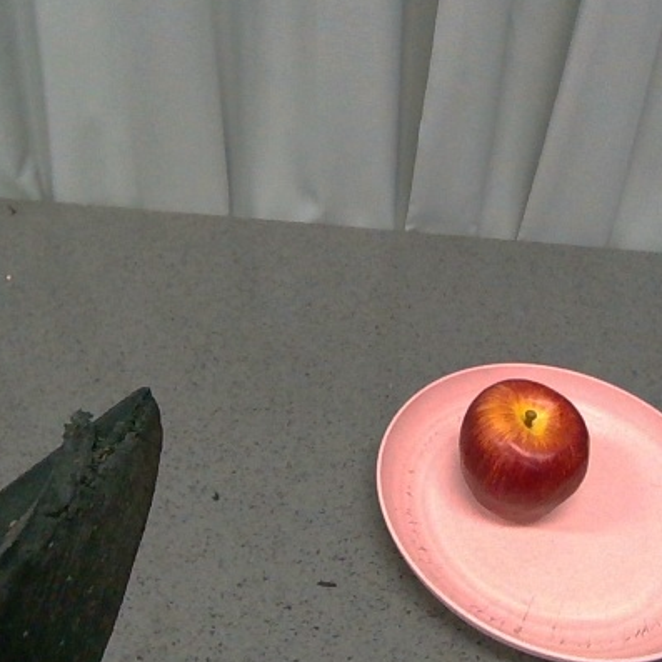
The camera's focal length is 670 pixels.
d(the plate seen at (626, 574), the apple seen at (526, 439)) - 102 mm
grip width for the apple seen at (526, 439) - 79 mm
estimated depth of the plate seen at (626, 574) - 394 mm
the apple seen at (526, 439) distance to camera - 392 mm
